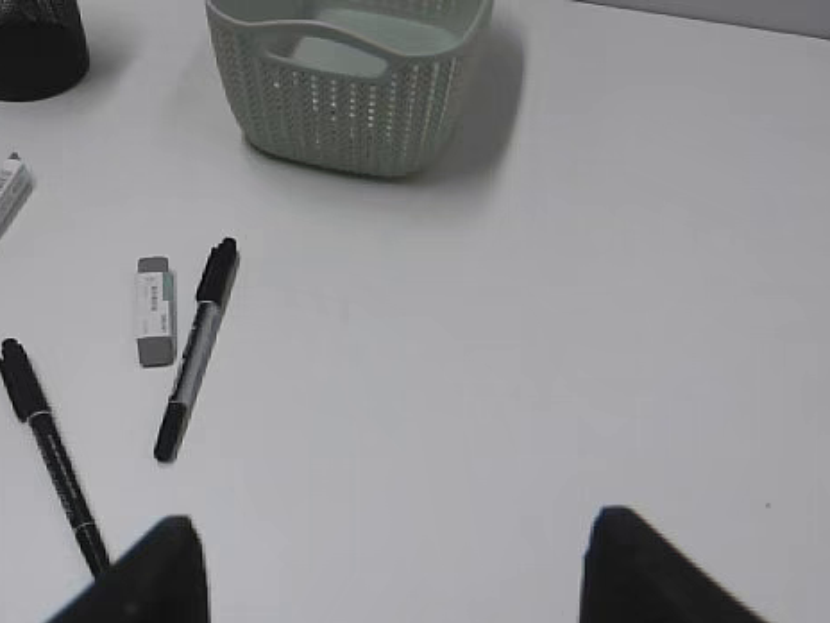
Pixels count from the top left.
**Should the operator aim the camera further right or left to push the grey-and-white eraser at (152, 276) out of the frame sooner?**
right

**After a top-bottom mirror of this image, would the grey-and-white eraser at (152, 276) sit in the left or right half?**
left

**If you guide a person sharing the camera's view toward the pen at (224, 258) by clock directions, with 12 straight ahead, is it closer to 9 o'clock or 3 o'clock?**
9 o'clock

